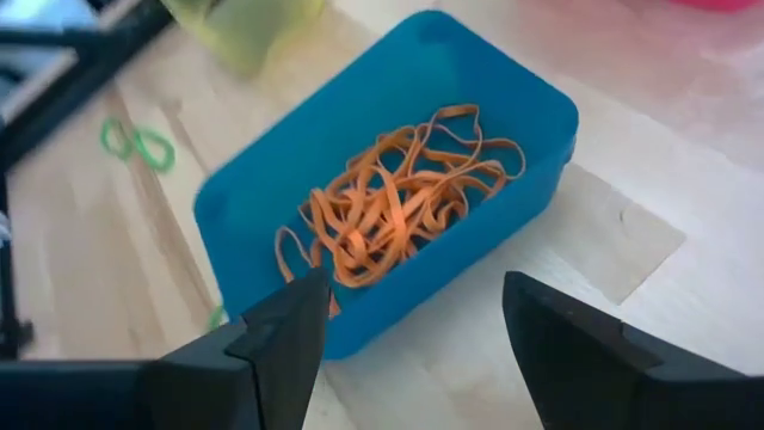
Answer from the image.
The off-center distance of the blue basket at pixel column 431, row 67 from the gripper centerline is 19 mm to the right.
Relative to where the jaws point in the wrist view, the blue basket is 59 mm up.
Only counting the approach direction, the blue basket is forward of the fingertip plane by 169 mm.
